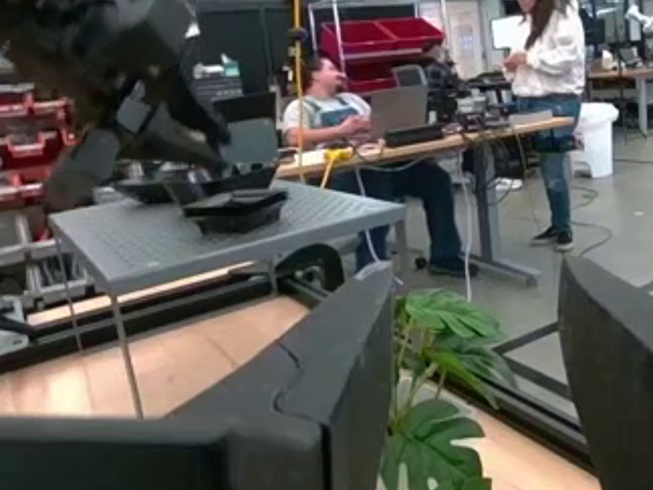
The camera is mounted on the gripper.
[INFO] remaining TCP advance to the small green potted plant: 21.7cm
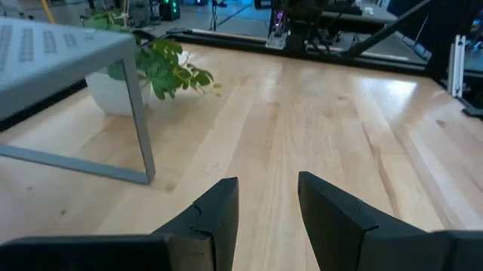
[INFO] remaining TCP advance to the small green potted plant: 23.2cm
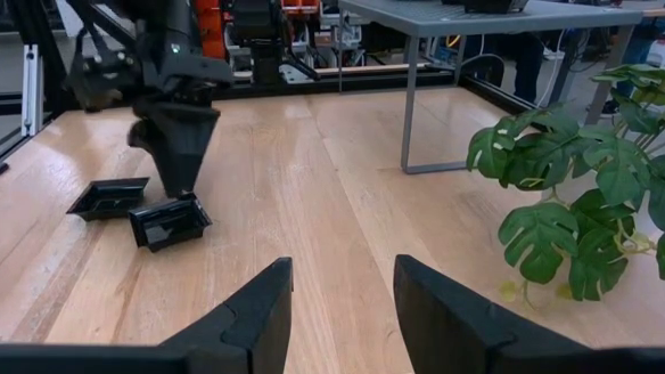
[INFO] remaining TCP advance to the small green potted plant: 12.0cm
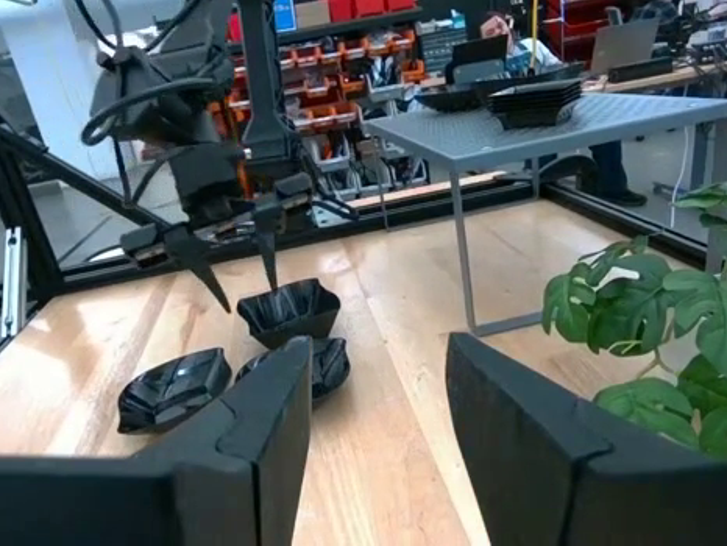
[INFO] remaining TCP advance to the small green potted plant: 11.1cm
